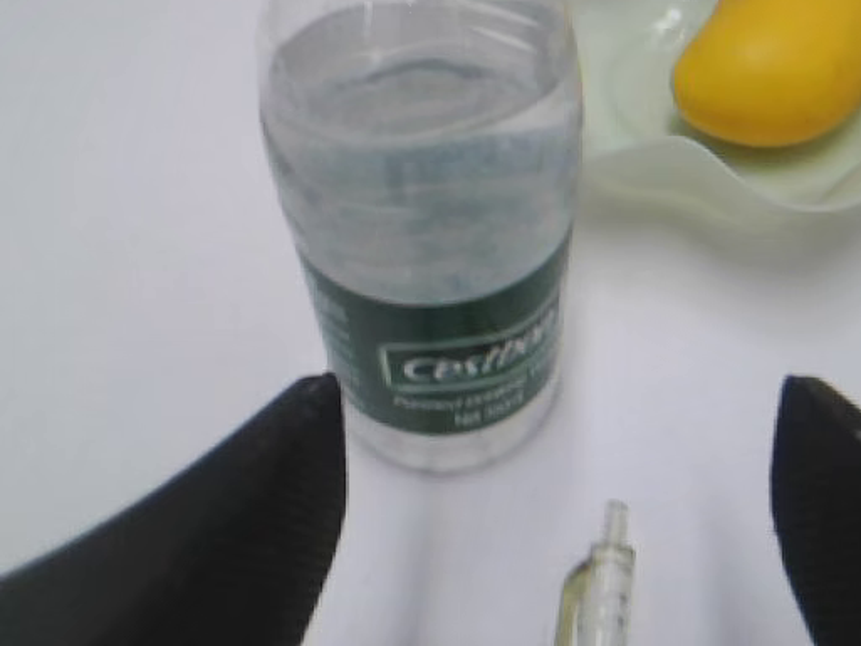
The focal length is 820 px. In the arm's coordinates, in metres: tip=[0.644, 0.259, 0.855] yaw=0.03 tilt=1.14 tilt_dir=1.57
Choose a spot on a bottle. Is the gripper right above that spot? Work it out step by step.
Bottle: pixel (418, 210)
Going straight down, the gripper lands at: (517, 633)
Error right in the image ≈ -0.023 m
Error up in the image ≈ 0.034 m
Image right, in the arm's axes = (cos(yaw), sin(yaw)) = (cos(0.03), sin(0.03)) = (1.000, 0.030)
Image up, in the arm's axes = (-sin(yaw), cos(yaw)) = (-0.030, 1.000)
Move = error right * image right + error up * image up = -0.023 * (1.000, 0.030) + 0.034 * (-0.030, 1.000) = (-0.024, 0.033) m
New position = tip + move = (0.644, 0.259) + (-0.024, 0.033) = (0.620, 0.292) m
Length of the move = sqrt((-0.024)^2 + 0.033^2) = 0.041 m
Lined up (within 0.02 m)? 0.041 >= 0.02, so no
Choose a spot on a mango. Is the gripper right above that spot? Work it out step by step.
Mango: pixel (791, 39)
Going straight down, the gripper lands at: (517, 633)
Error right in the image ≈ 0.080 m
Error up in the image ≈ 0.164 m
Image right, in the arm's axes = (cos(yaw), sin(yaw)) = (cos(0.03), sin(0.03)) = (1.000, 0.030)
Image up, in the arm's axes = (-sin(yaw), cos(yaw)) = (-0.030, 1.000)
Move = error right * image right + error up * image up = 0.080 * (1.000, 0.030) + 0.164 * (-0.030, 1.000) = (0.075, 0.166) m
New position = tip + move = (0.644, 0.259) + (0.075, 0.166) = (0.719, 0.425) m
Length of the move = sqrt(0.075^2 + 0.166^2) = 0.182 m
Lined up (within 0.02 m)? 0.182 >= 0.02, so no
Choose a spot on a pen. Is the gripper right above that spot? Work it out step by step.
Pen: pixel (591, 598)
Going straight down, the gripper lands at: (517, 633)
Error right in the image ≈ 0.016 m
Error up in the image ≈ 0.006 m
Image right, in the arm's axes = (cos(yaw), sin(yaw)) = (cos(0.03), sin(0.03)) = (1.000, 0.030)
Image up, in the arm's axes = (-sin(yaw), cos(yaw)) = (-0.030, 1.000)
Move = error right * image right + error up * image up = 0.016 * (1.000, 0.030) + 0.006 * (-0.030, 1.000) = (0.016, 0.006) m
New position = tip + move = (0.644, 0.259) + (0.016, 0.006) = (0.660, 0.265) m
Length of the move = sqrt(0.016^2 + 0.006^2) = 0.017 m
Lined up (within 0.02 m)? 0.017 < 0.02, so yes
